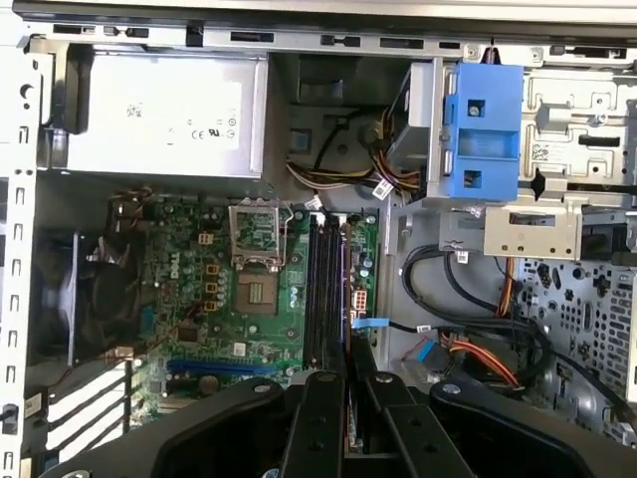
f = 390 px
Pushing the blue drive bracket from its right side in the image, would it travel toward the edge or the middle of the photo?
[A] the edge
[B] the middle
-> B
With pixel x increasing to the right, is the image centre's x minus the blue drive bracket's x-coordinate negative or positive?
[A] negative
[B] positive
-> A
